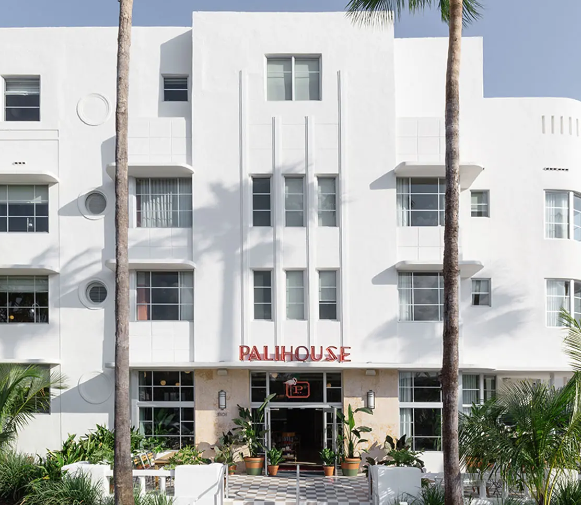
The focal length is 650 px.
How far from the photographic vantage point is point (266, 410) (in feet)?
61.2

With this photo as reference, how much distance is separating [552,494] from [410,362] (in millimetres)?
6323

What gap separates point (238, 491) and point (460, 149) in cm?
1169

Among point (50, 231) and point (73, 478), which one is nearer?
point (73, 478)

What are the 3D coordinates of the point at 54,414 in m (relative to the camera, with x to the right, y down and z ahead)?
(-6.77, 4.67, 18.69)

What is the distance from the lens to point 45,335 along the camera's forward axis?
18981 millimetres

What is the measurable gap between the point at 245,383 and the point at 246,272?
3182mm

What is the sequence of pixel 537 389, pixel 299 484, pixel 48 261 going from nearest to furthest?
pixel 537 389 → pixel 299 484 → pixel 48 261

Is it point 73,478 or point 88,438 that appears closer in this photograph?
point 73,478

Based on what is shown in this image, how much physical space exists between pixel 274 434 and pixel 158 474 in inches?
248

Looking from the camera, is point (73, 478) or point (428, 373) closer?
point (73, 478)

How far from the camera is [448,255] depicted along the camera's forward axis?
40.6 feet

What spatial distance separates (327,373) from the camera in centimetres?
1890

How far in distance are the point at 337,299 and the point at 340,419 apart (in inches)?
134

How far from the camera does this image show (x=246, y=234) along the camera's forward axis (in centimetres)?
1888

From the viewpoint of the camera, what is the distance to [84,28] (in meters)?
19.8

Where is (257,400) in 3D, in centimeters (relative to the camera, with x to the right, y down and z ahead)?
(-95, 429, 1889)

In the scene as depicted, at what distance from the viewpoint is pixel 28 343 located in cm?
1896

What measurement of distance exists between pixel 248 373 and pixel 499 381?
7.87m

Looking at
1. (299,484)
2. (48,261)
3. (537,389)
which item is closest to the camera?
(537,389)

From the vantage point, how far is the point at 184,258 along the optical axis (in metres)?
18.9

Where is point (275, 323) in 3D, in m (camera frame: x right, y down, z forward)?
(-0.44, 2.02, 18.65)

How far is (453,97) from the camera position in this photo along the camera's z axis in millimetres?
12622
